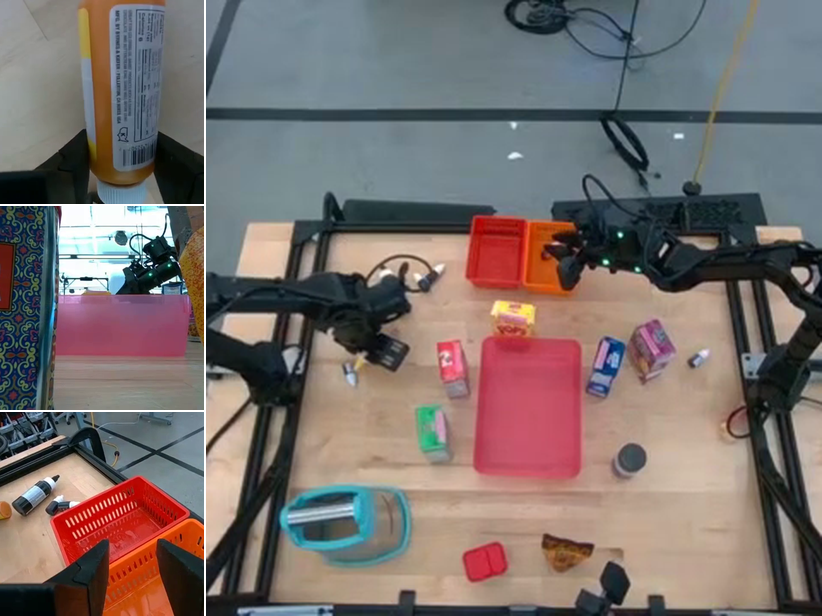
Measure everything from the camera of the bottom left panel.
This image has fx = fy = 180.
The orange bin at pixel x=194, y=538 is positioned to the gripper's right.
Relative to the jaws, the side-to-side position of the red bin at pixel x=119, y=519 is 2 mm to the left.
